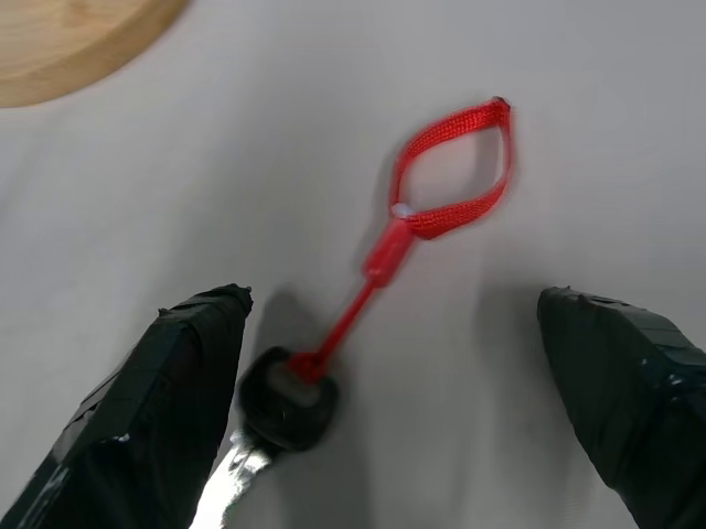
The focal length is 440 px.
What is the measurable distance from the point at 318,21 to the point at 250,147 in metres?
0.062

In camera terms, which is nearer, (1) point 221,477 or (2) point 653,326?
(2) point 653,326

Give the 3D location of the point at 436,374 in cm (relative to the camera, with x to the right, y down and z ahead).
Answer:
(2.1, 2.6, 10.2)

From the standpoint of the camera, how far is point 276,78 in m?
0.154

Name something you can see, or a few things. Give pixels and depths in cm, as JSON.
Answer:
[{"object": "red keychain", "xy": [453, 165], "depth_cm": 12.3}]

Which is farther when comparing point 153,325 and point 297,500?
point 297,500

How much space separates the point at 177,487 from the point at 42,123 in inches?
6.41

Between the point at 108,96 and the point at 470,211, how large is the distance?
0.146m

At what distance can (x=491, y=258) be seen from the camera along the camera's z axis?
0.111m

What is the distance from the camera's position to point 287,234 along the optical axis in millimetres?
124

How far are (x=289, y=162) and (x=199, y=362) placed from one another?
0.079 m

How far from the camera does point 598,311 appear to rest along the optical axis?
0.077 meters

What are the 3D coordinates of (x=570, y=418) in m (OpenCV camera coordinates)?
(0.042, 0.029, 0.081)

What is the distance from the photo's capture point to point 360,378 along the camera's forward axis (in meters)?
0.103

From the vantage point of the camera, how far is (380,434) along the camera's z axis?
0.097m

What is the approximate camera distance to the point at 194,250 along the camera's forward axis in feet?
0.418

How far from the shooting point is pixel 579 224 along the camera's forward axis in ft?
0.365
